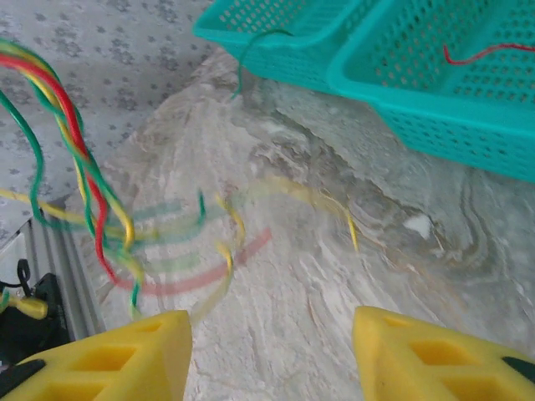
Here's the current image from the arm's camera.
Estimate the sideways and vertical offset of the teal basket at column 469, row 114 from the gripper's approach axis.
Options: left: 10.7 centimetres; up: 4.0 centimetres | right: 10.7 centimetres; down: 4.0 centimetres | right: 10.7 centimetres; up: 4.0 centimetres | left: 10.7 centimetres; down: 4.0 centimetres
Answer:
right: 10.7 centimetres; up: 4.0 centimetres
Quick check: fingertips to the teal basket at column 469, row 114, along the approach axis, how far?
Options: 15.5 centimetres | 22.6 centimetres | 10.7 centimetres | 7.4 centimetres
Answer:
10.7 centimetres
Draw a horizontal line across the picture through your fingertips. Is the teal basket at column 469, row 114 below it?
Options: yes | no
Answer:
no
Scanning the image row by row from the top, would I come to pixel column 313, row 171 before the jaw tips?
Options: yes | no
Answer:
yes
